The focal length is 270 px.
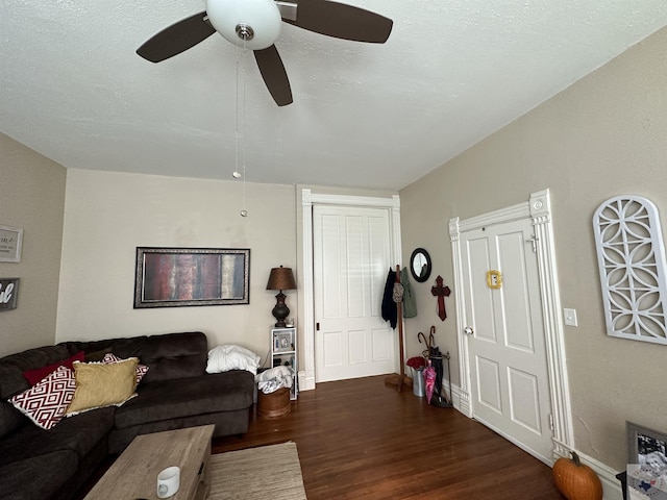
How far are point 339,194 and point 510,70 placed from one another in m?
2.54

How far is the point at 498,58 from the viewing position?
169 cm

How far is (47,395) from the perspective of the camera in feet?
6.85

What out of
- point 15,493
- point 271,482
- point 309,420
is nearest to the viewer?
point 15,493

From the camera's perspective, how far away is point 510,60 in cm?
171

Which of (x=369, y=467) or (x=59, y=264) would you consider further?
(x=59, y=264)

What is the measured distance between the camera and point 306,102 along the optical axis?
210cm

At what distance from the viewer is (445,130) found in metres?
2.53

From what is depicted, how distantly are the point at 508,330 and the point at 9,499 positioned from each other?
11.1ft

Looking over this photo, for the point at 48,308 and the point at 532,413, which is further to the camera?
the point at 48,308

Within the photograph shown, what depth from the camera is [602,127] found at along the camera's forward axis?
1773mm

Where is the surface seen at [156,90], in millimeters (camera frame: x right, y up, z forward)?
(-1246, 1128, 1934)

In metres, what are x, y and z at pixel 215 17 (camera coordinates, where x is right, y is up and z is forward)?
(-0.44, 0.87, 1.03)

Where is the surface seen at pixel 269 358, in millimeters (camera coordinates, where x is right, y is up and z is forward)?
(-840, -1427, 3592)

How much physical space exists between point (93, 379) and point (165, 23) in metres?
2.69

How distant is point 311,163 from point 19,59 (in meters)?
2.26

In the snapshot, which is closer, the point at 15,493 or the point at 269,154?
the point at 15,493

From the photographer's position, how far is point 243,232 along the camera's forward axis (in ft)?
12.2

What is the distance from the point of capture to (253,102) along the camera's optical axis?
2.10 m

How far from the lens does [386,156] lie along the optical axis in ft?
10.1

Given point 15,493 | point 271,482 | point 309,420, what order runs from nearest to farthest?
point 15,493 < point 271,482 < point 309,420

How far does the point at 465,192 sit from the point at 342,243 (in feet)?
5.92

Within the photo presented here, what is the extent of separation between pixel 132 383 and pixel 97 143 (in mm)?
2298
